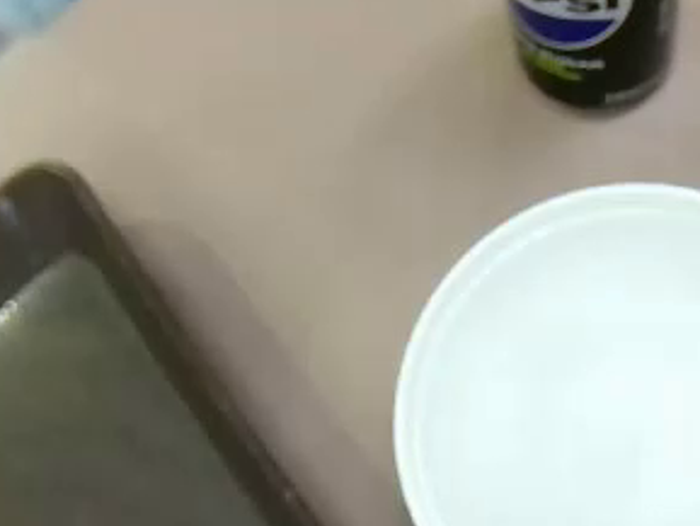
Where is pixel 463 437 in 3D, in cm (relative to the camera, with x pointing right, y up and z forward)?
(2.6, -4.1, 20.0)

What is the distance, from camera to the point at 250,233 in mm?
285

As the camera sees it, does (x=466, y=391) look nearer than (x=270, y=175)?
Yes

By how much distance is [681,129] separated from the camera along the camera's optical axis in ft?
0.835

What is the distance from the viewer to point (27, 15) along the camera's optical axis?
1.433 ft

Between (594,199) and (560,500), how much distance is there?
0.234 feet

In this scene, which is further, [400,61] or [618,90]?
[400,61]

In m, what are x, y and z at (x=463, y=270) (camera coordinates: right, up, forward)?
(0.027, -0.002, 0.207)

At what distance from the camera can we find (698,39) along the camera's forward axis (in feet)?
0.862

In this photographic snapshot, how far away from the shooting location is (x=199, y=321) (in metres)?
0.281

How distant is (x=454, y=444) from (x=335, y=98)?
0.453 ft

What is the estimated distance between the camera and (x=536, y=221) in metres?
0.206

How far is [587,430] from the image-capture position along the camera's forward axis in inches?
7.86

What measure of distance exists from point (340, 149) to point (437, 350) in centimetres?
10.2

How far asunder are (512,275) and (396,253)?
6.6 cm

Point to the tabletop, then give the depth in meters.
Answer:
[303, 78], 0.299 meters

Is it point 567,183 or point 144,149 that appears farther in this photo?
point 144,149

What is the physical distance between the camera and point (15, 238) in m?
0.295
